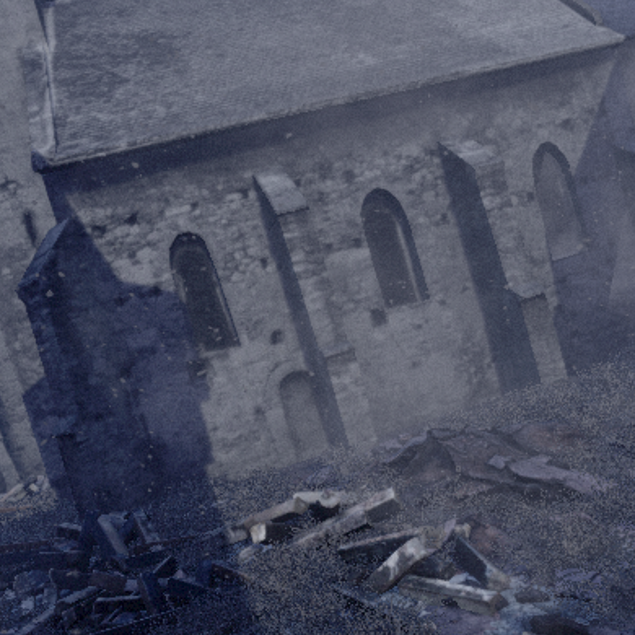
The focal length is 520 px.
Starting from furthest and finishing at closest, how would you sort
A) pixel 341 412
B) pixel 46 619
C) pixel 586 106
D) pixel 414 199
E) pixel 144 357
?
pixel 586 106, pixel 414 199, pixel 144 357, pixel 341 412, pixel 46 619

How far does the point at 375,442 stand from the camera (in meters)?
10.1

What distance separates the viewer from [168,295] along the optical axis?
35.7 feet

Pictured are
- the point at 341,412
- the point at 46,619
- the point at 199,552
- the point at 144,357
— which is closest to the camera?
the point at 46,619

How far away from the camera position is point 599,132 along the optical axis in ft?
44.5

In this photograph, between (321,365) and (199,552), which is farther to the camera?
(321,365)

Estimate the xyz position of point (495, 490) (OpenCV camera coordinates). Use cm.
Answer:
(209, 207, 610)

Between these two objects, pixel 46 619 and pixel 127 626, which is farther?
pixel 46 619

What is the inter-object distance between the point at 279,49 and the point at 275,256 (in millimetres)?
5369

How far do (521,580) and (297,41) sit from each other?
13.0m

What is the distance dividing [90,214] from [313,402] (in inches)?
240

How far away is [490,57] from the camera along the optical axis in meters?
12.9

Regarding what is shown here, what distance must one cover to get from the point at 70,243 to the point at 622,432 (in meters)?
9.92

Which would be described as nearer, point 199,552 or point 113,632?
point 113,632

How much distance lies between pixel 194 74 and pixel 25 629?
1165cm

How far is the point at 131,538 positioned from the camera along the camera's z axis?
24.9 ft

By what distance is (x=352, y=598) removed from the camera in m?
4.65

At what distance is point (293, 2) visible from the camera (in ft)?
48.9

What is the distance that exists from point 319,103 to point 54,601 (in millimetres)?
10213

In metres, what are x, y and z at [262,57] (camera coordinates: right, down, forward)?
(-1.35, -6.01, 13.09)

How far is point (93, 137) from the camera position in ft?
36.2

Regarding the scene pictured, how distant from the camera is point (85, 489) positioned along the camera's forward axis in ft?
29.7

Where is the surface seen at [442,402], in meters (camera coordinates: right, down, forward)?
(2.82, 2.03, 12.04)
